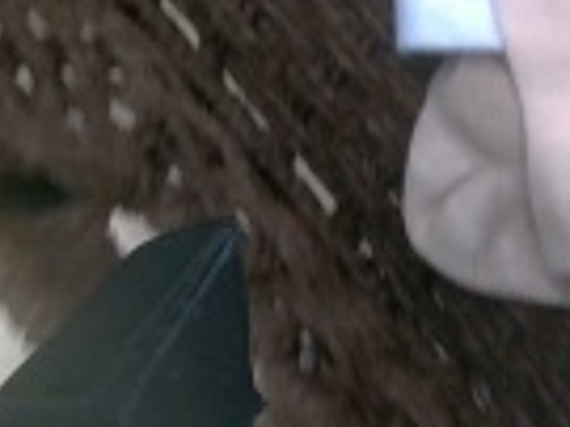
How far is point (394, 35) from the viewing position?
0.721 feet

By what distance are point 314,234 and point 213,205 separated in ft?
0.16

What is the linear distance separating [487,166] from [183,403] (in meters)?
0.14

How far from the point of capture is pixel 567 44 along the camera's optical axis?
18.4cm

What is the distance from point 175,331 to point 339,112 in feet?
0.49

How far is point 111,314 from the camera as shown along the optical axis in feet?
0.28

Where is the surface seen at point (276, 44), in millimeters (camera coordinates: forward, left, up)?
(229, 1, 41)

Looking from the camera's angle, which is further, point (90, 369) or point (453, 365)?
point (453, 365)

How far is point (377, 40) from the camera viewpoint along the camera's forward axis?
8.69 inches

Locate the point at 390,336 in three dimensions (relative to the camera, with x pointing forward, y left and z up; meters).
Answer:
(0.221, -0.026, -0.030)

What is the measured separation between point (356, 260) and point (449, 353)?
3.2 centimetres

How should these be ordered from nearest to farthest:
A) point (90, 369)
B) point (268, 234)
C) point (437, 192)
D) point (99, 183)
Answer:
1. point (90, 369)
2. point (99, 183)
3. point (268, 234)
4. point (437, 192)

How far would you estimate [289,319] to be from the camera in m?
0.17

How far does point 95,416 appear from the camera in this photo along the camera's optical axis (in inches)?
2.79

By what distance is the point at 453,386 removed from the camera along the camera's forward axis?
0.22 m

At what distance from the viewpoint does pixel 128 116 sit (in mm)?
178

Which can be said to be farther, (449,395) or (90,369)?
(449,395)

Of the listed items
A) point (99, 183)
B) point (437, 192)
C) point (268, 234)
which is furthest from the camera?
point (437, 192)

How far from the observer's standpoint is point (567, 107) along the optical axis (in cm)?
18.7

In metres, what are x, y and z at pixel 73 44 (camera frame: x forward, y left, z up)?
(0.182, 0.038, 0.031)

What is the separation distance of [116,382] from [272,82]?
163 millimetres

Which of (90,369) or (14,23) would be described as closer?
(90,369)

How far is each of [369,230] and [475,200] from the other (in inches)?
1.14
